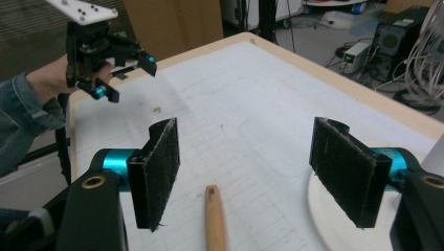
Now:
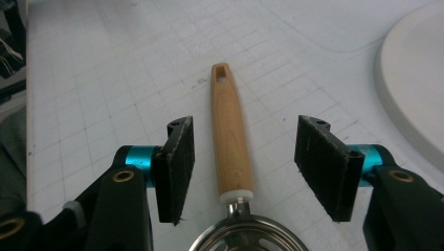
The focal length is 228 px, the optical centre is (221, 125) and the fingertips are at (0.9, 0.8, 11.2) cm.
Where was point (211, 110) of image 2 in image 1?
[204, 221]
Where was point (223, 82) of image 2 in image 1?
[213, 199]
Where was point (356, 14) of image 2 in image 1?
[299, 147]
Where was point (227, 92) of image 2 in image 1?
[215, 209]
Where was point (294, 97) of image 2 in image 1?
[257, 211]
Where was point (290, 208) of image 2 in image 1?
out of view
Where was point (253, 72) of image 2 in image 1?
[233, 190]
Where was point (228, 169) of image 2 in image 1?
out of view
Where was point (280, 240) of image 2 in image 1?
out of view
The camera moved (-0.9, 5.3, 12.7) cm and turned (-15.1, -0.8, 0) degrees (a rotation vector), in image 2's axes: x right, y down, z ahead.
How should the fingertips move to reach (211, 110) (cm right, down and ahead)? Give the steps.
In image 1: (204, 221)
Lens distortion: small
Without the rotation = (204, 221) rotated by (15.1, 0.8, 0) degrees = (208, 156)
Disparity in y = 156 - 110 = 46 px
Pixels from centre = 156 - 125 = 31 px
Depth = (focal length * move down - pixels from centre * move ahead) / disparity = (228 * 5.3 - 31 * 12.7) / 46 = (1208.4 - 393.7) / 46 = 814.7 / 46 = 17.7 cm
Right of the camera = (x - centre x) * depth / focal length = (211 - 221) * 17.7 / 228 = -0.8 cm
Down from the camera = (y - centre y) * depth / focal length = (110 - 125) * 17.7 / 228 = -1.2 cm
From the fingertips = (right, down, depth) - fingertips = (-0.8, -1.2, 17.7) - (0.9, 0.8, 11.2) = (-1.7, -2.0, 6.5) cm
Would closing now pinch that exact spot? no
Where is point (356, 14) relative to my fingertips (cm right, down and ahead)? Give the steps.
In image 1: (299, 147)
Lens distortion: small
Without the rotation = (299, 147) rotated by (15.1, 0.8, 0) degrees = (303, 86)
Disparity in y = 86 - 14 = 72 px
Pixels from centre = 86 - 125 = -39 px
Depth = (focal length * move down - pixels from centre * move ahead) / disparity = (228 * 5.3 - (-39) * 12.7) / 72 = (1208.4 - (-495.3)) / 72 = 1703.7 / 72 = 23.7 cm
Right of the camera ~ 14.2 cm
Down from the camera ~ -11.7 cm
From the fingertips = (right, down, depth) - fingertips = (14.2, -11.7, 23.7) - (0.9, 0.8, 11.2) = (13.3, -12.5, 12.5) cm
Would closing now pinch that exact spot? no
